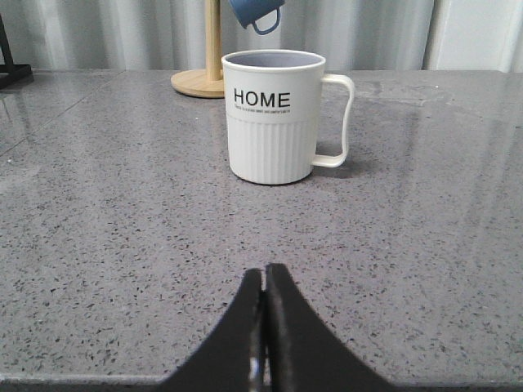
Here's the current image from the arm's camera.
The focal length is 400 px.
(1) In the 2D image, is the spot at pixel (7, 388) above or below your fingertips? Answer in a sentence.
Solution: In the 2D image, the spot at pixel (7, 388) is below the fingertips.
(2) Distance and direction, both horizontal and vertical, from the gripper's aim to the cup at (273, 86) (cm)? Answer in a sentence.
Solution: To face the cup at (273, 86) head-on, the hand should translate 0.6cm right and 3.6cm up.
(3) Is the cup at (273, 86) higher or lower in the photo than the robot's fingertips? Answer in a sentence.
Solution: The cup at (273, 86) is higher in the photo.
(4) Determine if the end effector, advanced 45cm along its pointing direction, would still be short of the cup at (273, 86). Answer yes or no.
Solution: No
